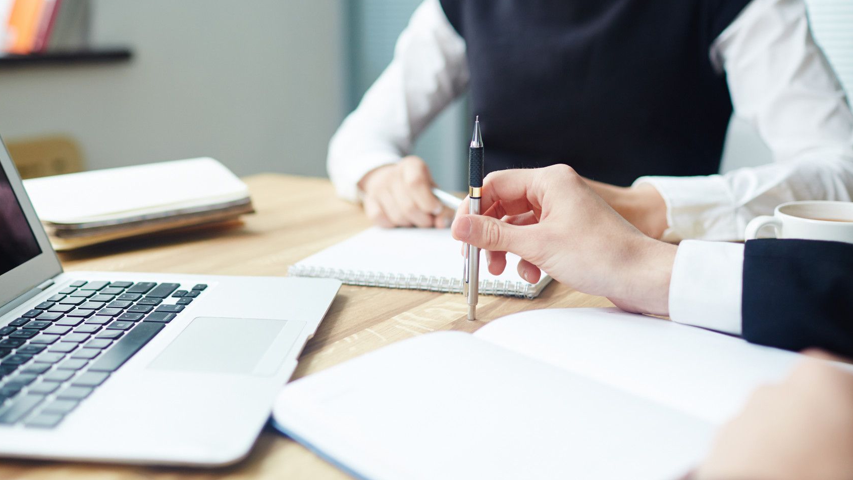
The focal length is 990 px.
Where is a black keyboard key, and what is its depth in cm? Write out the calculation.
Pixel: (125, 347)
Edge pixels: (89, 370), (160, 323)
Size in the image = √((160 - 89)² + (370 - 323)²) = 85 px
Physical size ≈ 5.2 cm
Depth = focal length × physical size / size in the image = 990 × 5.2 / 85 = 60.6 cm
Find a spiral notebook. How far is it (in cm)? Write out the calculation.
Pixel: (408, 264)
Edge pixels: (291, 266), (547, 276)
Size in the image = √((547 - 291)² + (276 - 266)²) = 256 px
Physical size ≈ 20.9 cm
Depth = focal length × physical size / size in the image = 990 × 20.9 / 256 = 80.8 cm
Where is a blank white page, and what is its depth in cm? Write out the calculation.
Pixel: (489, 435)
Edge pixels: (277, 404), (692, 465)
Size in the image = √((692 - 277)² + (465 - 404)²) = 419 px
Physical size ≈ 21.3 cm
Depth = focal length × physical size / size in the image = 990 × 21.3 / 419 = 50.3 cm
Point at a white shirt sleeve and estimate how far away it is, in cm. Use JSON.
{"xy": [783, 124], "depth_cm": 105.5}
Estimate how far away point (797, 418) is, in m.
0.457
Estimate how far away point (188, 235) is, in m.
0.970
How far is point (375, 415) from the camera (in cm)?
52.4
